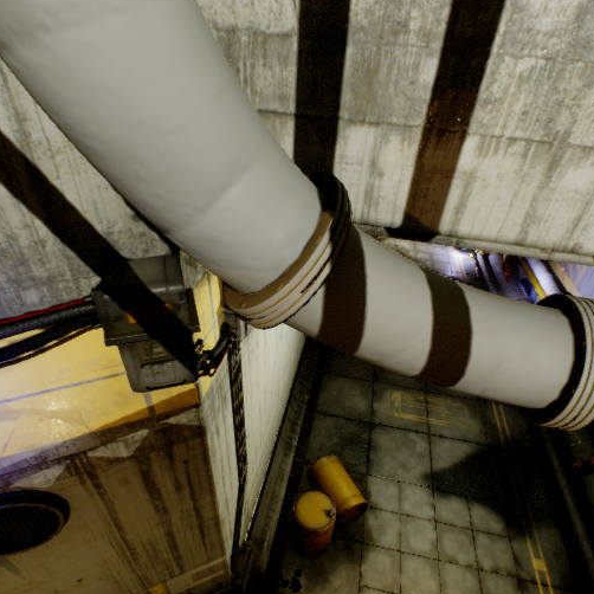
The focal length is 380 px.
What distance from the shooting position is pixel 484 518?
25.2 feet

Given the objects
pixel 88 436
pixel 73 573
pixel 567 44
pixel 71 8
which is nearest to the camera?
pixel 71 8

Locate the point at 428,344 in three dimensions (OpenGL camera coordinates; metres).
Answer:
(0.55, -0.20, -1.56)

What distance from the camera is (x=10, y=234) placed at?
2086mm

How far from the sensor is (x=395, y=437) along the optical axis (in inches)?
367

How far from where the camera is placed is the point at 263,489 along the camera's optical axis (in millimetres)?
7300

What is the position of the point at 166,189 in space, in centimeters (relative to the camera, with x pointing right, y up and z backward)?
(-36, 29, -109)

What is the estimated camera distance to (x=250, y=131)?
1.14 metres

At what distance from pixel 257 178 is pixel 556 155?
137cm

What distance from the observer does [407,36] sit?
156 cm

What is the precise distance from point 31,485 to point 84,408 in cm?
92

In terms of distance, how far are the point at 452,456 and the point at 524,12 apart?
31.0 feet

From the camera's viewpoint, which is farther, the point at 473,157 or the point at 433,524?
the point at 433,524

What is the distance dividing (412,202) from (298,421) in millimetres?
8527

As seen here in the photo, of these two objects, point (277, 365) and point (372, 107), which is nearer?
point (372, 107)

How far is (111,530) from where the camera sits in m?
3.82

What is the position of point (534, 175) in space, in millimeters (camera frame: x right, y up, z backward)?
(1070, 539, -1714)

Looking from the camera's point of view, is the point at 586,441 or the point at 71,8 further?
the point at 586,441

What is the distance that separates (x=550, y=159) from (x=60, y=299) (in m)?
2.72

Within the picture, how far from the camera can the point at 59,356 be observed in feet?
8.41

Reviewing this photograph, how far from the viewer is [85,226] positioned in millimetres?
2209

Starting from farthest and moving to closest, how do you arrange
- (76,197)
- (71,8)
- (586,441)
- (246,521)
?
1. (586,441)
2. (246,521)
3. (76,197)
4. (71,8)

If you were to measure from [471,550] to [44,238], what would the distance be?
8.84 metres
